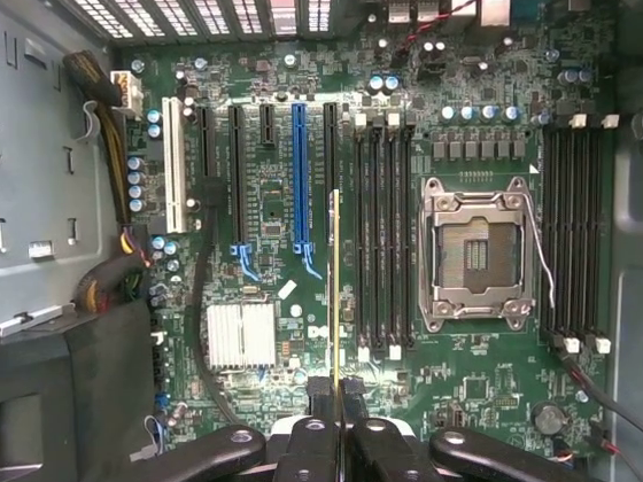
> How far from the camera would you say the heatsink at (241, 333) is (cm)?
30.0 centimetres.
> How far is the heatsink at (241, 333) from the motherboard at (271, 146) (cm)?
12.6 centimetres.
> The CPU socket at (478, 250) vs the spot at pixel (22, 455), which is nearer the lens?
The spot at pixel (22, 455).
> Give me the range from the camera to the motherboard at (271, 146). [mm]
300 millimetres.
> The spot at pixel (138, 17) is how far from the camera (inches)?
10.1 inches.
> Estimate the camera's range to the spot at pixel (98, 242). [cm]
27.1 centimetres.
